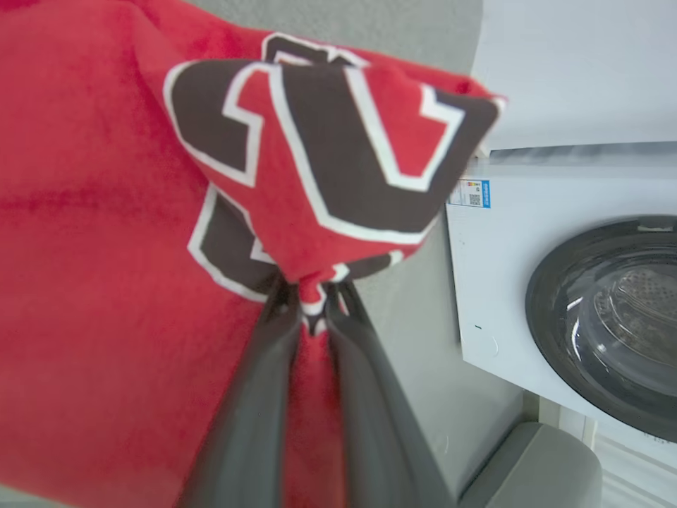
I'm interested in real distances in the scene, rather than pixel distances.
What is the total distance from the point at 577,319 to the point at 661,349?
140 millimetres

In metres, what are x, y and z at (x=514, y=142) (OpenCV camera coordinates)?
(0.396, -0.252, 0.807)

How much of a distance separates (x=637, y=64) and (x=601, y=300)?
0.417m

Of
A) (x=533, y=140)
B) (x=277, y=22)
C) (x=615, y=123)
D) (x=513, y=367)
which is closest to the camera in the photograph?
(x=277, y=22)

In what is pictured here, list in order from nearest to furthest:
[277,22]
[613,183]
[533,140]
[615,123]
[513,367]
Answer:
[277,22], [613,183], [615,123], [533,140], [513,367]

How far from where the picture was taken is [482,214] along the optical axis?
2.532 feet

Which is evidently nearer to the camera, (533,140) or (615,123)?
(615,123)

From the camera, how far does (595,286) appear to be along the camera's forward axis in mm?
684

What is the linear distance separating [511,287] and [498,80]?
1.463 feet

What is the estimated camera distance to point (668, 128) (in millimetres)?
628

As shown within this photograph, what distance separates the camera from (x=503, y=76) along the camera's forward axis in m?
0.644

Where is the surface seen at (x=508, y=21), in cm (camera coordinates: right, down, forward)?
(26.0, -35.7, 53.6)

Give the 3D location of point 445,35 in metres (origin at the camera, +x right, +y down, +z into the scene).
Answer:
(0.085, -0.174, 0.277)

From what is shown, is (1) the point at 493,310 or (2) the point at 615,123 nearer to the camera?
(2) the point at 615,123

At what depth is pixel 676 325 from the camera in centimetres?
63.2

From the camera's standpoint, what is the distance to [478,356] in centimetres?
96.6

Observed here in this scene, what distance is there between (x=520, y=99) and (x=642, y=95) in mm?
185

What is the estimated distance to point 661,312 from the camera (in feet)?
2.112

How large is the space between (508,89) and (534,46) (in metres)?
0.106

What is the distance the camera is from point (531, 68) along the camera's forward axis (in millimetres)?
609

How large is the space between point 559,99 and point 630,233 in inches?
10.76

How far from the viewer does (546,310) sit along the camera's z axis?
2.549ft

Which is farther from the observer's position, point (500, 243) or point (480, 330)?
point (480, 330)
